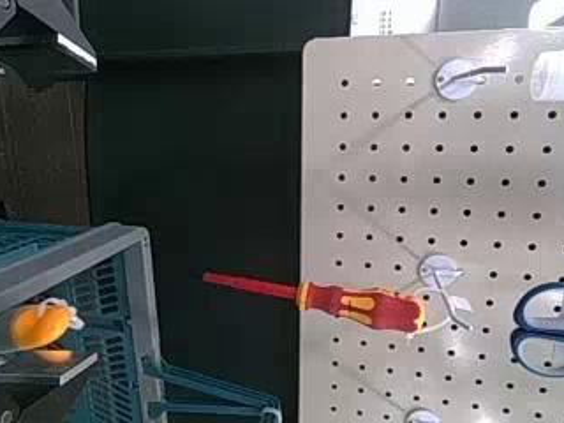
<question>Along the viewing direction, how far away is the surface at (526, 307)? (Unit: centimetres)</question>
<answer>27.3 cm</answer>
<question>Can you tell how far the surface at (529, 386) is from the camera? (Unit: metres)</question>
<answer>0.372 m</answer>
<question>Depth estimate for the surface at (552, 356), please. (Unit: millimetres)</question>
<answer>283 mm</answer>
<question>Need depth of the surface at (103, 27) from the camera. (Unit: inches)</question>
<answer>16.6 in</answer>
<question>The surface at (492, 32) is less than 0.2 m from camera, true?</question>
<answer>nope</answer>
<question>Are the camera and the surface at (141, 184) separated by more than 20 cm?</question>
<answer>yep</answer>
